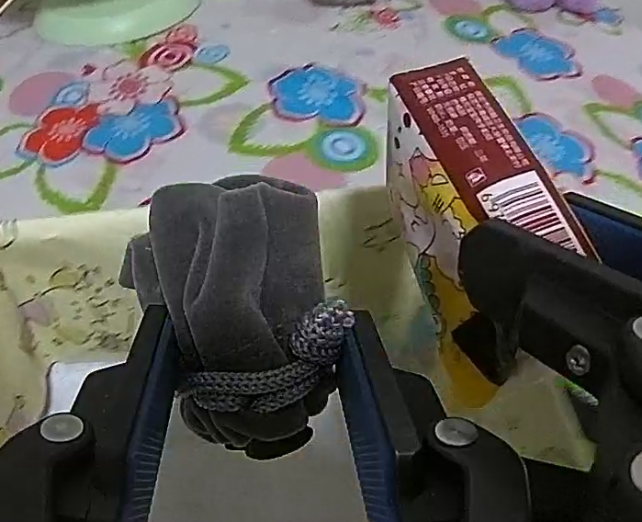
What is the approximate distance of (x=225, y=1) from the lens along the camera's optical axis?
20.21 inches

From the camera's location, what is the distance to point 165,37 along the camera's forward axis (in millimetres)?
463

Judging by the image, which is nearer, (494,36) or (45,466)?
(45,466)

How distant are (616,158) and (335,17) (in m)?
0.284

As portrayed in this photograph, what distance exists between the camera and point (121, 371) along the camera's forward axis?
9.6 cm

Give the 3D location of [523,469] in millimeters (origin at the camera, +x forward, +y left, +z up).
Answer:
(73, -29, -30)

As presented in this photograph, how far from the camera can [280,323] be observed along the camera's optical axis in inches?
4.46

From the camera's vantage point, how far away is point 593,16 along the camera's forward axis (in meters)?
0.536

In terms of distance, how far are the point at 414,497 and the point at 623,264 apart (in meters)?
0.065

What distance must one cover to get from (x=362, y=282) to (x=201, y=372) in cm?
12.1

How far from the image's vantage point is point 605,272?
86 millimetres

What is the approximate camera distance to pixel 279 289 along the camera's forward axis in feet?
0.371

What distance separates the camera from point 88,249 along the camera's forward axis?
0.191m

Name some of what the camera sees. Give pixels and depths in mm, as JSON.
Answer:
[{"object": "yellow bin", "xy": [25, 315], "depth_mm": 212}]

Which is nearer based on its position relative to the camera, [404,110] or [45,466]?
[45,466]

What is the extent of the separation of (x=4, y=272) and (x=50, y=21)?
375 millimetres

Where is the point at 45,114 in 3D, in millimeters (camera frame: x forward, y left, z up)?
(386, 211, 109)

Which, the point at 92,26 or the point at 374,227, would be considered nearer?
the point at 374,227
